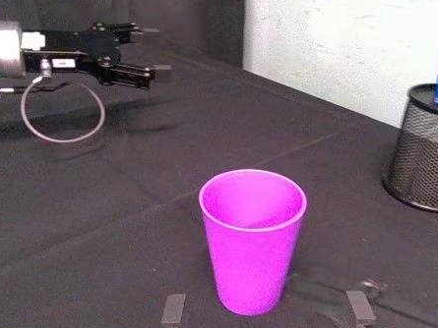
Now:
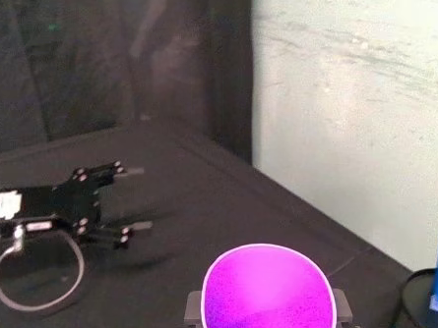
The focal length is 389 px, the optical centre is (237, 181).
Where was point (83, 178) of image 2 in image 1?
[102, 29]
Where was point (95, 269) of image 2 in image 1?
[113, 131]
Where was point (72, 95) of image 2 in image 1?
[70, 10]
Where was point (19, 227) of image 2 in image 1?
[45, 61]
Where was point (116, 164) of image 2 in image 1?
[132, 24]
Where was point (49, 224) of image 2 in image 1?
[73, 62]
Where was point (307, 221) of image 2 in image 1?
[308, 103]
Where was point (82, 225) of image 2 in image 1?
[106, 60]
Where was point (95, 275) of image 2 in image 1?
[113, 135]
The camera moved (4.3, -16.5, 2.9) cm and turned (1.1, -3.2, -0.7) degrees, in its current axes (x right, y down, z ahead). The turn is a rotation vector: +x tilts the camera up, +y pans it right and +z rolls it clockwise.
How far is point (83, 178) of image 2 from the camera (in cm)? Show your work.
In image 1: (102, 29)
Lens distortion: small
With the camera's turn undone = (102, 29) rotated by (-1.1, 3.2, 0.7) degrees = (129, 39)
Disparity in y = 39 - 178 = -139 px
Pixels from centre = 39 - 181 = -142 px
Depth = (focal length · move down - pixels from centre · move ahead) / disparity = (389 · (-16.5) - (-142) · 2.9) / (-139) = (-6418.5 - (-411.8)) / (-139) = -6006.7 / (-139) = 43.2 cm
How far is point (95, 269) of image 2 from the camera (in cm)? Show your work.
In image 1: (113, 131)
Lens distortion: small
With the camera's turn undone = (113, 131) rotated by (-1.1, 3.2, 0.7) degrees = (137, 138)
Disparity in y = 138 - 269 = -131 px
Pixels from centre = 138 - 181 = -43 px
Depth = (focal length · move down - pixels from centre · move ahead) / disparity = (389 · (-16.5) - (-43) · 2.9) / (-131) = (-6418.5 - (-124.7)) / (-131) = -6293.8 / (-131) = 48.0 cm
